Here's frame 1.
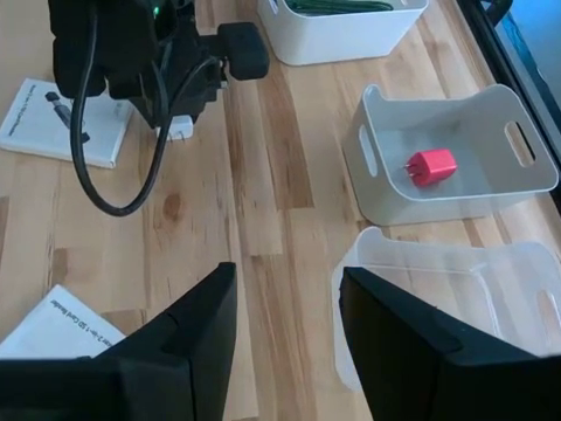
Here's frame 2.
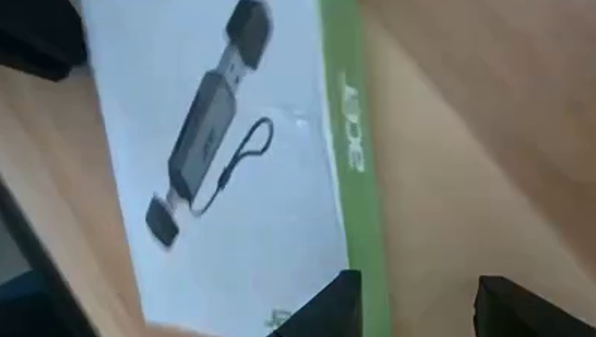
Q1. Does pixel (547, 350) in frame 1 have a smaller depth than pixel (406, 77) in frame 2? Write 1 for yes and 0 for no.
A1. 0

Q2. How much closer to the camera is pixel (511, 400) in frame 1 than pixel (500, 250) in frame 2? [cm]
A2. 5.5 centimeters

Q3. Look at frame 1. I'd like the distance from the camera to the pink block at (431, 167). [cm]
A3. Approximately 43.8 centimeters

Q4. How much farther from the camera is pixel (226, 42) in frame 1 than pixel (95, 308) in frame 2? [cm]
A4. 8.4 centimeters

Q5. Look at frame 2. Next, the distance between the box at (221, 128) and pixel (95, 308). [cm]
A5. Approximately 12.9 centimeters

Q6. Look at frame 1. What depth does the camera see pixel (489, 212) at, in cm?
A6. Approximately 44.7 centimeters

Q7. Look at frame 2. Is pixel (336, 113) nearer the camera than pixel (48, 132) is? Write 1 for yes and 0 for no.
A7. 1

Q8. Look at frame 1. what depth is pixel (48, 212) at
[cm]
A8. Approximately 35.2 centimeters

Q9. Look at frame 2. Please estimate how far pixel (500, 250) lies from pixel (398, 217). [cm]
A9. Approximately 2.6 centimeters

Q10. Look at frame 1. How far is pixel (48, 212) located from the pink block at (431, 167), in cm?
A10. Approximately 40.7 centimeters

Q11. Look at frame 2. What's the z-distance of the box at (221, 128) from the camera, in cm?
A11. Approximately 13.3 centimeters

